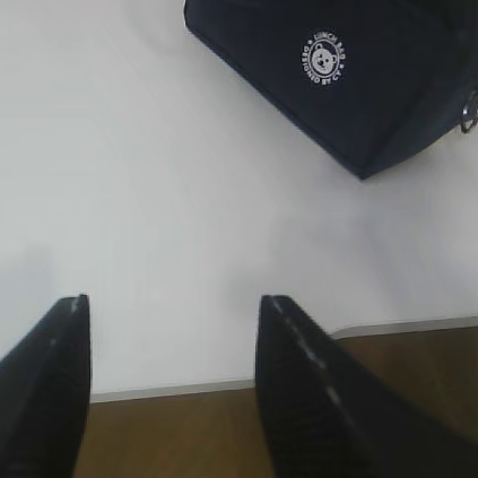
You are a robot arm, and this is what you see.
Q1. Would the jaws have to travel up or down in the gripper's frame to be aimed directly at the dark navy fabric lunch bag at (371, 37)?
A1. Move the gripper up.

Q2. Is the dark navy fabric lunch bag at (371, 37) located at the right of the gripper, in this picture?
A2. yes

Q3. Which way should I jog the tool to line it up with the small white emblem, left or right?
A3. Right for the small white emblem.

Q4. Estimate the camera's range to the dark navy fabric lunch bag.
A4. Looks like 305 mm.

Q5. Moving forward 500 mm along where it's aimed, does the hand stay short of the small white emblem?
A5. no

